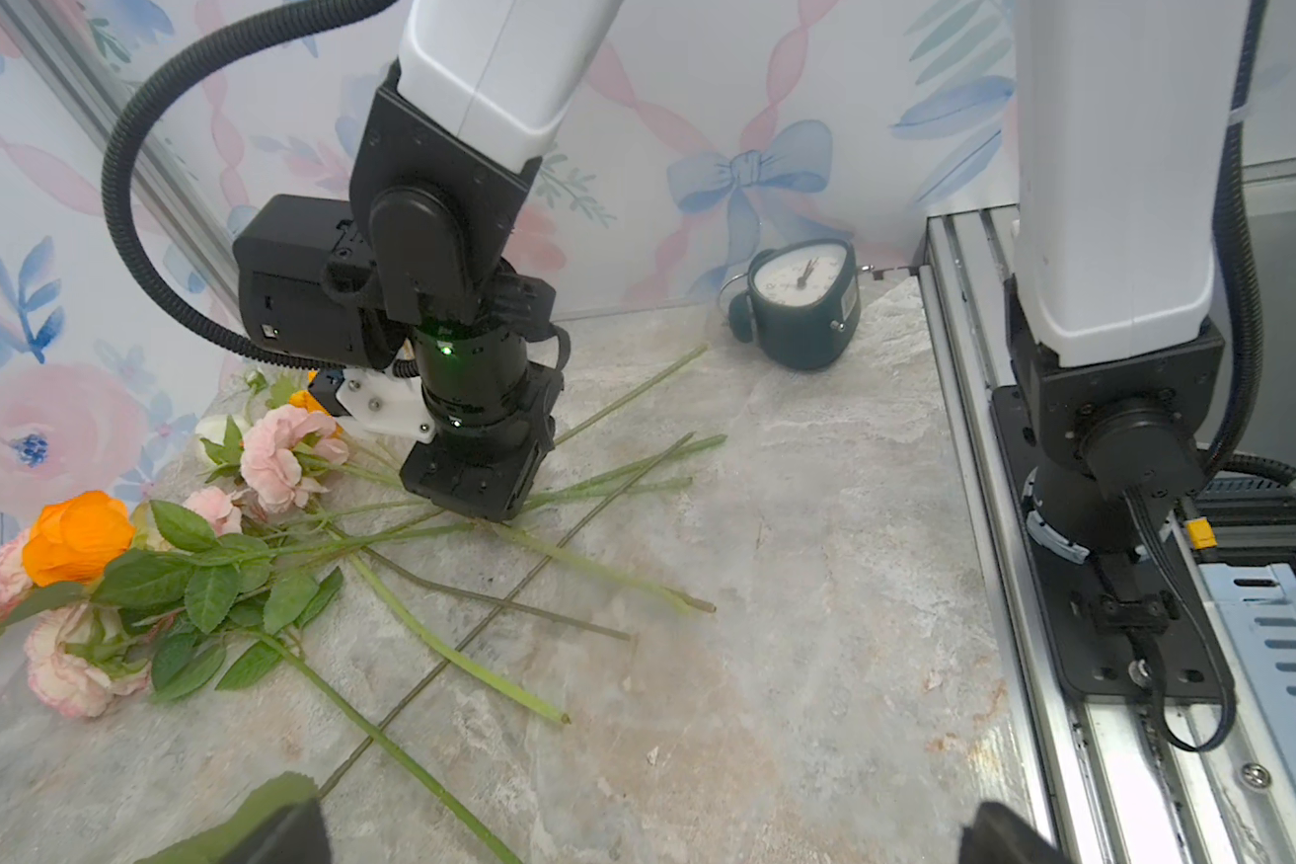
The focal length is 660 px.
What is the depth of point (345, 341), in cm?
30.9
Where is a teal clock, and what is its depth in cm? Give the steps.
Position in the image: (791, 301)
Edges: (723, 312), (859, 301)
Span in the image = sqrt((859 - 723)^2 + (312 - 301)^2) = 136 px
Real span ≈ 10.1 cm
Depth = focal length * real span / span in the image = 660 * 10.1 / 136 = 49.0 cm
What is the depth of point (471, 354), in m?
0.307
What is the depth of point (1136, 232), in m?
0.236
